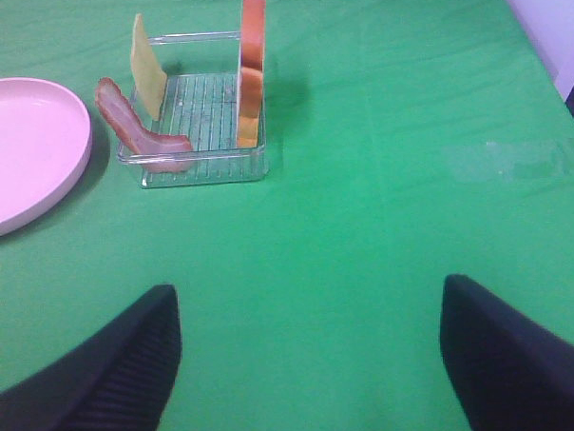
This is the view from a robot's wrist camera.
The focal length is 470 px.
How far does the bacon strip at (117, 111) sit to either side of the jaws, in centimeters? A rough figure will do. Approximately 16 cm left.
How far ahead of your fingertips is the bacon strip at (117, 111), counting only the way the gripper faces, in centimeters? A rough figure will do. 32 cm forward.
